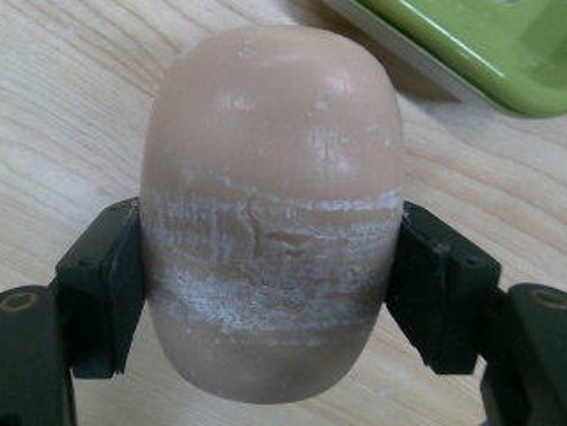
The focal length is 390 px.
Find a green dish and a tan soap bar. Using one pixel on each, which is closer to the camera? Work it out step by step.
Green dish: at (525, 48), depth ≈ 11.7 cm
Tan soap bar: at (271, 187), depth ≈ 6.8 cm
Comparison: 6.8 < 11.7
Closer: tan soap bar
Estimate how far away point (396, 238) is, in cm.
8.3
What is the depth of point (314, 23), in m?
0.122
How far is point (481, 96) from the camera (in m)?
0.101
